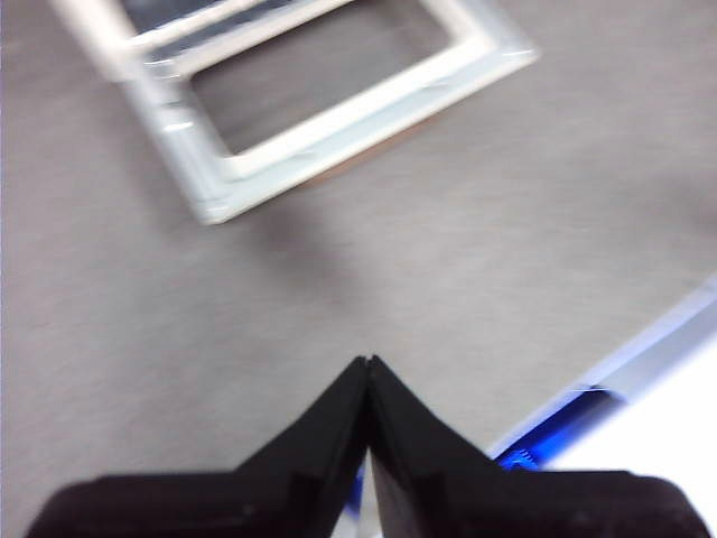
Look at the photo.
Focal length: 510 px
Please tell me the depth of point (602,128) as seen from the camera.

Point (602,128) appears at a camera distance of 17.1 inches.

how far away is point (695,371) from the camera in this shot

From where the picture was taken, point (695,371) is about 14.5 inches away.

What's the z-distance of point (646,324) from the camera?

The distance between the lens and point (646,324) is 14.9 inches.

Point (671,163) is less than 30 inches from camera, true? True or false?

True

